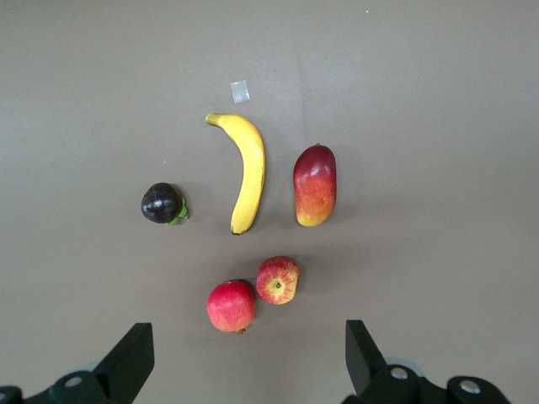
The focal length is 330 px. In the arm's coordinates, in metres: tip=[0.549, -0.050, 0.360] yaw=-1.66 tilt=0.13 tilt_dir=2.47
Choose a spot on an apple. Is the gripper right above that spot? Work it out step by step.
Apple: pixel (279, 279)
Going straight down, the gripper lands at: (281, 199)
Offset right in the image ~ -0.003 m
Offset up in the image ~ -0.109 m
Image right, in the arm's axes = (cos(yaw), sin(yaw)) = (cos(-1.66), sin(-1.66)) = (-0.089, -0.996)
Image up, in the arm's axes = (-sin(yaw), cos(yaw)) = (0.996, -0.089)
Move = offset right * image right + offset up * image up = -0.003 * (-0.089, -0.996) + (-0.109) * (0.996, -0.089) = (-0.108, 0.013) m
New position = tip + move = (0.549, -0.050) + (-0.108, 0.013) = (0.441, -0.037) m
Length of the move = sqrt((-0.108)**2 + 0.013**2) = 0.109 m
Lined up (within 0.02 m)? 0.109 >= 0.02, so no
